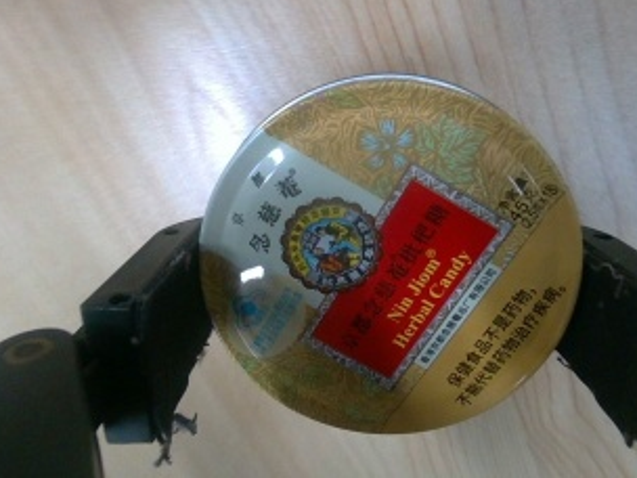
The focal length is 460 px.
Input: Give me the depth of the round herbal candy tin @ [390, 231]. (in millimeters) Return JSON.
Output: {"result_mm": 78}
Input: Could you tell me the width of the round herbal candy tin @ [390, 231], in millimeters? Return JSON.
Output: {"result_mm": 67}
